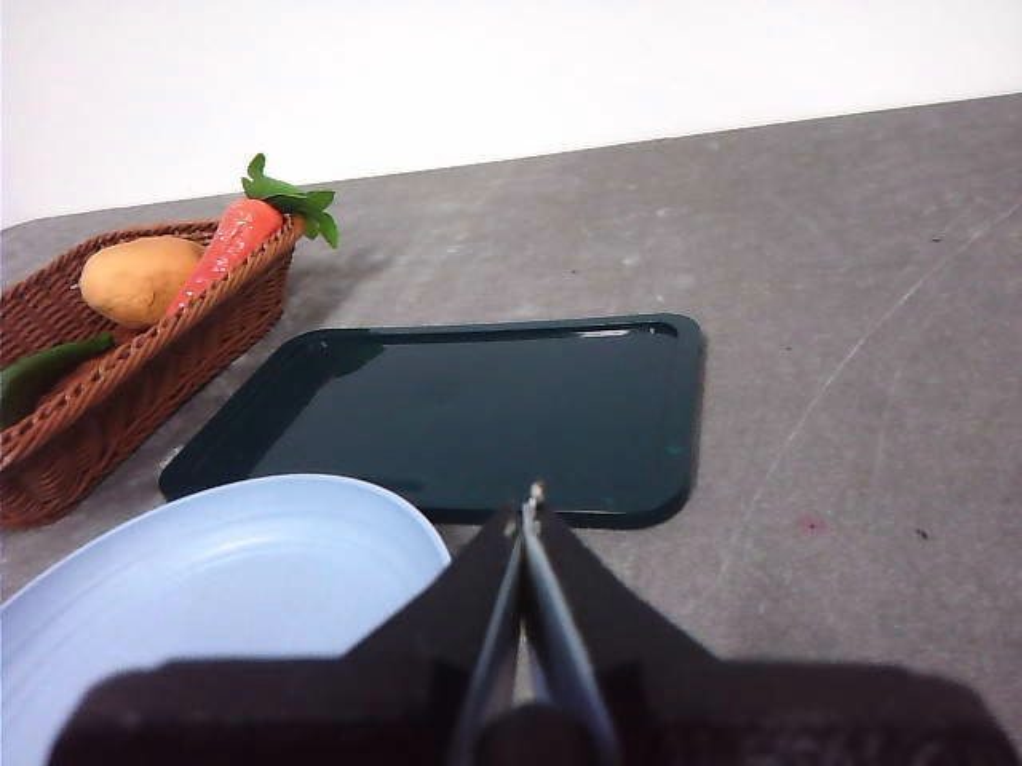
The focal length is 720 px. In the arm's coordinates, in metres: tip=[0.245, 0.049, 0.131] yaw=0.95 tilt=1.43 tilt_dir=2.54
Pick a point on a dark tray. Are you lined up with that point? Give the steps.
Dark tray: pixel (481, 407)
Spot straight below the gripper: below the picture
Gap right in the picture ≈ -0.035 m
Gap up in the picture ≈ 0.216 m
Picture right, in the arm's axes = (cos(yaw), sin(yaw)) = (cos(0.95), sin(0.95)) = (0.582, 0.813)
Picture up, in the arm's axes = (-sin(yaw), cos(yaw)) = (-0.813, 0.582)
Move = gap right * picture right + gap up * picture up = -0.035 * (0.582, 0.813) + 0.216 * (-0.813, 0.582) = (-0.196, 0.097) m
New position = tip + move = (0.245, 0.049) + (-0.196, 0.097) = (0.049, 0.146) m
Distance to move = sqrt((-0.196)^2 + 0.097^2) = 0.219 m
Lined up (within 0.02 m)? 0.219 >= 0.02, so no
